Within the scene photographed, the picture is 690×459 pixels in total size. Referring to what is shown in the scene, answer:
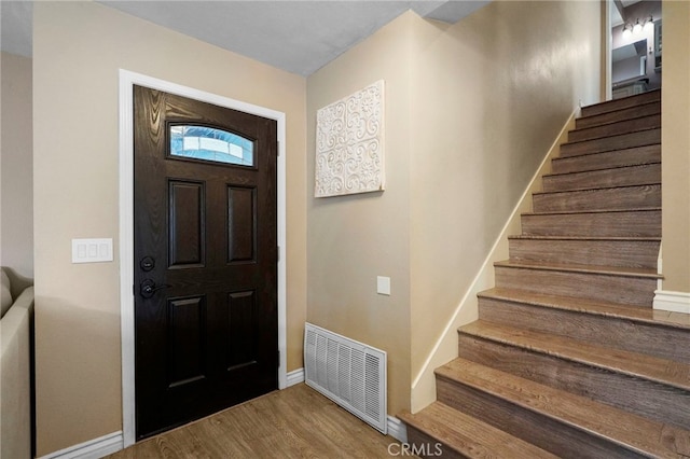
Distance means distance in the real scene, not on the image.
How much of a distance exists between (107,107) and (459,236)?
7.34ft

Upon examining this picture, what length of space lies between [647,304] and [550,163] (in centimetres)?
182

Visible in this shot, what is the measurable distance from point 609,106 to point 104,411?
5329 mm

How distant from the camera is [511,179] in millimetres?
2576

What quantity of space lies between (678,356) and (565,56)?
3409mm

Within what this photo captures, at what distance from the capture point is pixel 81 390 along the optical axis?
65.6 inches

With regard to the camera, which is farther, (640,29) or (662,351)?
(640,29)

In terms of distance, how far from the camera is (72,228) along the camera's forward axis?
1.65 metres

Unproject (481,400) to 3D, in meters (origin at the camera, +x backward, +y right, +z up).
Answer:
(-1.67, 0.73, -0.91)

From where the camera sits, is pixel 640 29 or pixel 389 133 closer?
pixel 389 133

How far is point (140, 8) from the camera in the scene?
177 centimetres

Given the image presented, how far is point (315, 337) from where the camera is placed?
239 centimetres

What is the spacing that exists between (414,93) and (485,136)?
0.80 meters

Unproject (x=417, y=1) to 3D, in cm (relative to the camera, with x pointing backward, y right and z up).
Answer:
(-173, 40, 125)

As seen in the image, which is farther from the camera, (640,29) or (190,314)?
(640,29)

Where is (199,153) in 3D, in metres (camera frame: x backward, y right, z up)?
(-2.05, -0.95, 0.50)

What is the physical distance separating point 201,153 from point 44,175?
77cm

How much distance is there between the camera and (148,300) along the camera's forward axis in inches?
73.1

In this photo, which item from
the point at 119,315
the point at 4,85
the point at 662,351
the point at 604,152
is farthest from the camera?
the point at 604,152

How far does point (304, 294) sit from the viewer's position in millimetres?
2572

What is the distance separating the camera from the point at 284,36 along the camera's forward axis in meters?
2.03

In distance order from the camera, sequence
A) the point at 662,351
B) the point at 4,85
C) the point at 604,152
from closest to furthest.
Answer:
the point at 662,351
the point at 4,85
the point at 604,152

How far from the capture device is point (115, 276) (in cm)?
177
